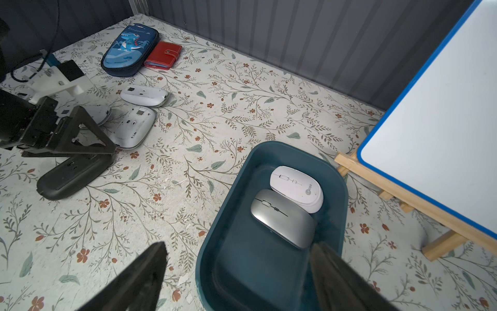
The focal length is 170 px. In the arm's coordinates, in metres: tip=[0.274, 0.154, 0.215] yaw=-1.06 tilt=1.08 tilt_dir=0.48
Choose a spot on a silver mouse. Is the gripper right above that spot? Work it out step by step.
Silver mouse: at (282, 218)
Where the gripper would land: (233, 273)
Error right in the picture ≈ 0.076 m
Error up in the picture ≈ 0.070 m
Picture right, in the arm's axes = (cos(yaw), sin(yaw)) = (cos(-1.06), sin(-1.06)) = (0.489, -0.872)
Picture up, in the arm's axes = (-sin(yaw), cos(yaw)) = (0.872, 0.489)
Move = error right · picture right + error up · picture up = 0.076 · (0.489, -0.872) + 0.070 · (0.872, 0.489) = (0.098, -0.032) m
Goal = tip + move = (0.274, 0.154) + (0.098, -0.032) = (0.372, 0.122) m
Length of the move = √(0.098² + (-0.032)²) = 0.103 m
Lined up (within 0.02 m)? 0.103 ≥ 0.02, so no
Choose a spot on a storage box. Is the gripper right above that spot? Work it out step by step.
Storage box: at (242, 269)
Where the gripper would land: (233, 273)
Error right in the picture ≈ 0.015 m
Error up in the picture ≈ 0.006 m
Picture right, in the arm's axes = (cos(yaw), sin(yaw)) = (cos(-1.06), sin(-1.06)) = (0.489, -0.872)
Picture up, in the arm's axes = (-sin(yaw), cos(yaw)) = (0.872, 0.489)
Move = error right · picture right + error up · picture up = 0.015 · (0.489, -0.872) + 0.006 · (0.872, 0.489) = (0.013, -0.010) m
Goal = tip + move = (0.274, 0.154) + (0.013, -0.010) = (0.287, 0.144) m
Length of the move = √(0.013² + (-0.010)²) = 0.016 m
Lined up (within 0.02 m)? 0.016 < 0.02, so yes
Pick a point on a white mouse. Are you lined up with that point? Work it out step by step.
White mouse: at (295, 188)
Where the gripper would land: (233, 273)
Error right in the picture ≈ 0.104 m
Error up in the picture ≈ 0.115 m
Picture right, in the arm's axes = (cos(yaw), sin(yaw)) = (cos(-1.06), sin(-1.06)) = (0.489, -0.872)
Picture up, in the arm's axes = (-sin(yaw), cos(yaw)) = (0.872, 0.489)
Move = error right · picture right + error up · picture up = 0.104 · (0.489, -0.872) + 0.115 · (0.872, 0.489) = (0.151, -0.034) m
Goal = tip + move = (0.274, 0.154) + (0.151, -0.034) = (0.425, 0.120) m
Length of the move = √(0.151² + (-0.034)²) = 0.155 m
Lined up (within 0.02 m)? 0.155 ≥ 0.02, so no
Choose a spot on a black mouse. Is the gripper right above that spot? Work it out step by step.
Black mouse: at (72, 175)
Where the gripper would land: (233, 273)
Error right in the picture ≈ -0.285 m
Error up in the picture ≈ 0.130 m
Picture right, in the arm's axes = (cos(yaw), sin(yaw)) = (cos(-1.06), sin(-1.06)) = (0.489, -0.872)
Picture up, in the arm's axes = (-sin(yaw), cos(yaw)) = (0.872, 0.489)
Move = error right · picture right + error up · picture up = -0.285 · (0.489, -0.872) + 0.130 · (0.872, 0.489) = (-0.026, 0.312) m
Goal = tip + move = (0.274, 0.154) + (-0.026, 0.312) = (0.248, 0.466) m
Length of the move = √((-0.026)² + 0.312²) = 0.313 m
Lined up (within 0.02 m)? 0.313 ≥ 0.02, so no
